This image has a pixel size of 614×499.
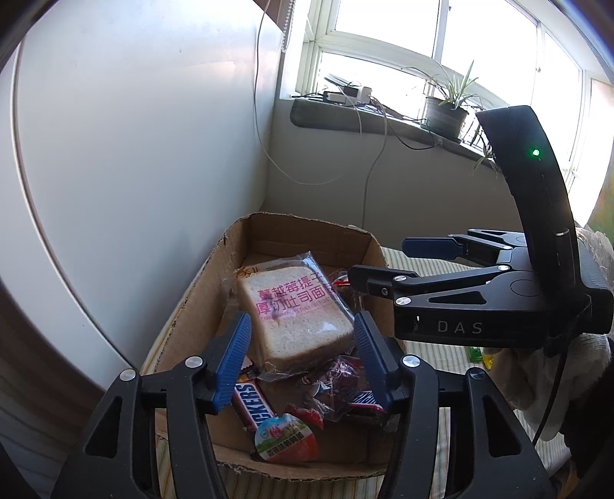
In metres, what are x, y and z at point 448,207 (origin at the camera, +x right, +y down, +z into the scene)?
(0.464, -0.154, 0.640)

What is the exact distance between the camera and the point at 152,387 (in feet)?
0.20

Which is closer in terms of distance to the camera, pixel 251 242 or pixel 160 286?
pixel 160 286

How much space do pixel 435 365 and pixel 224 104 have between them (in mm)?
437

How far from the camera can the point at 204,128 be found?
0.25m

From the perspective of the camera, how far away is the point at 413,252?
0.20 meters

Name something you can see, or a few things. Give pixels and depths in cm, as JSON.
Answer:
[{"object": "cardboard box", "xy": [200, 292], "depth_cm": 18.7}, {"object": "picture lid", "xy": [286, 441], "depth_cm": 12.1}, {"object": "potted plant", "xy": [447, 111], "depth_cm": 49.7}, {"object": "wrapped cranberry toast bread", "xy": [296, 311], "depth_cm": 19.7}]

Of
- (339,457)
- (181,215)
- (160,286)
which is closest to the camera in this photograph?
(339,457)

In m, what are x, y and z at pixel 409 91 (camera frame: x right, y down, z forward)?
(0.619, -0.948, 1.018)

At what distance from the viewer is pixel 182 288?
281 mm

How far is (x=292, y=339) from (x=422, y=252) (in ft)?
0.43

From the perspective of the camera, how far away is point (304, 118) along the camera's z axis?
21.80 inches

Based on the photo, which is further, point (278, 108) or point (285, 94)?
point (285, 94)

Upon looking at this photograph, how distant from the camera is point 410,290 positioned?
10.7 centimetres

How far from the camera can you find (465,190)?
60.1 cm

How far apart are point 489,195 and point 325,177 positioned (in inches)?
22.33

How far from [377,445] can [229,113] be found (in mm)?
440

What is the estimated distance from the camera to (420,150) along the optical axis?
0.56 m
